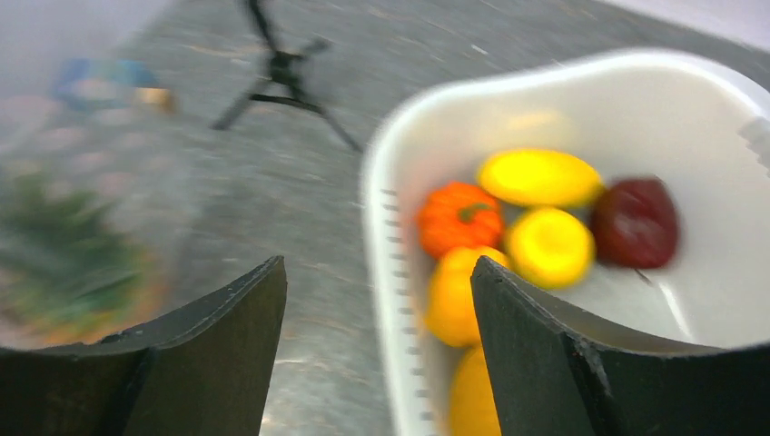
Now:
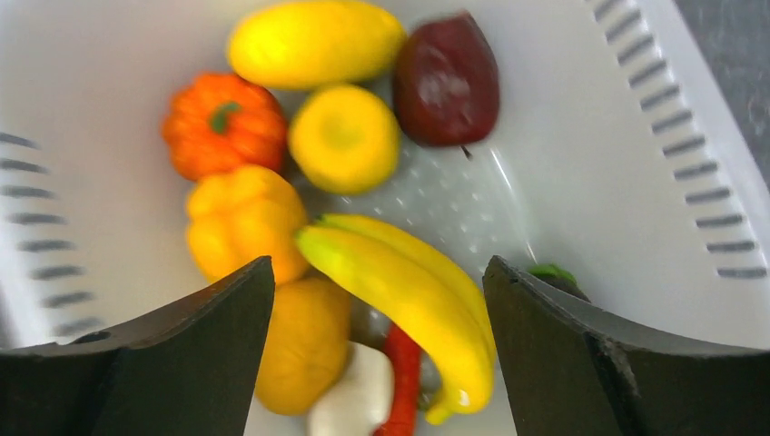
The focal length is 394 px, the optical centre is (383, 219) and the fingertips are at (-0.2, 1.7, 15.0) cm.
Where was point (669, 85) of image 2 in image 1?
out of view
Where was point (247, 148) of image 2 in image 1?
[483, 236]
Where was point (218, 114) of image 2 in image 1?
[465, 209]
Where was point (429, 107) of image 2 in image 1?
[623, 235]
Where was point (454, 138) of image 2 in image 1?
[639, 262]
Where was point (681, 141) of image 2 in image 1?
out of view
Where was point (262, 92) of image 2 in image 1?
[495, 201]
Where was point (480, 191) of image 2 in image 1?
[653, 310]
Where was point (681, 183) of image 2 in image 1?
out of view
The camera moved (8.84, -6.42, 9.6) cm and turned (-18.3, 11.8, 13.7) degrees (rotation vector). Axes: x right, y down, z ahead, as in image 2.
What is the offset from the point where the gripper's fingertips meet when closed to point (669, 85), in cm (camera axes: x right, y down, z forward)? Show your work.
In image 1: out of view, so can't triangulate
Depth ≈ 16.3 cm
Right of the camera ≈ 12.0 cm
Down from the camera ≈ -5.6 cm
Offset = (right, down, depth) − fingertips = (12.0, -5.6, 16.3) − (-0.2, 1.7, 15.0) = (12.2, -7.3, 1.3) cm
Would the fingertips close on that exact spot? no
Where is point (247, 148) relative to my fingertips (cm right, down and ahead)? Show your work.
In image 1: (483, 236)
Lens distortion: small
With the camera's turn undone = (483, 236) rotated by (18.3, -11.8, -13.7) degrees = (388, 94)
Parallax in x = 388 − 247 = 141 px
Pixels from centre = 388 − 383 = 5 px
Depth = (focal length × move right − pixels from centre × move ahead) / parallax = (394 × 8.84 − 5 × 9.6) / 141 = (3482.96 − 48) / 141 = 3434.96 / 141 = 24.4 cm
Right of the camera = (x − centre x) × depth / focal length = (247 − 383) × 24.4 / 394 = -8.4 cm
Down from the camera = (y − centre y) × depth / focal length = (148 − 219) × 24.4 / 394 = -4.4 cm
Offset = (right, down, depth) − fingertips = (-8.4, -4.4, 24.4) − (-0.2, 1.7, 15.0) = (-8.2, -6.1, 9.4) cm
Would the fingertips close on that exact spot? no
